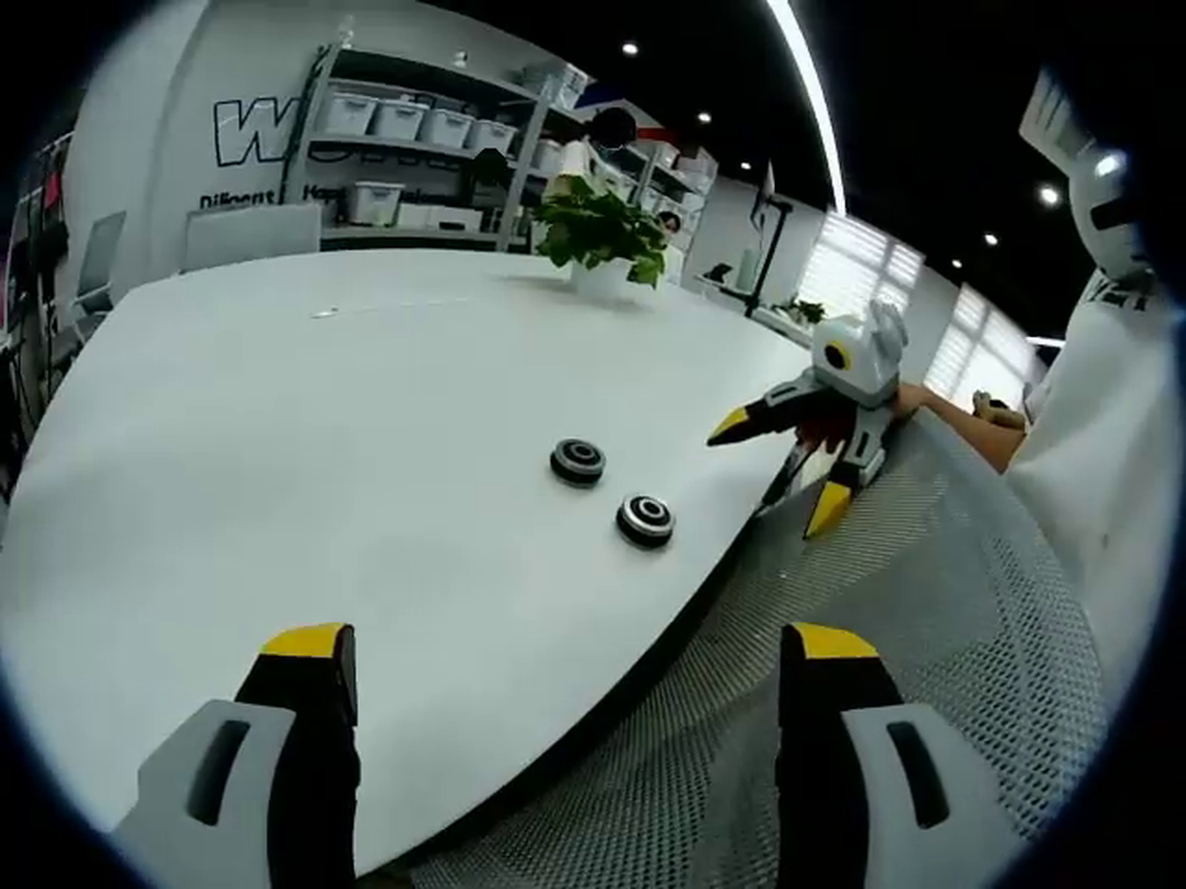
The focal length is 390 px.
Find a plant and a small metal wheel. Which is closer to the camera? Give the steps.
Plant: pixel (595, 230), depth: about 82.0 cm
Small metal wheel: pixel (579, 462), depth: about 30.1 cm
Compare the depths: 30.1 < 82.0
Closer to the camera: small metal wheel
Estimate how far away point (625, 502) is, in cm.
27.6
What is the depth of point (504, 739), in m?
0.139
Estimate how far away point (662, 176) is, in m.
3.417
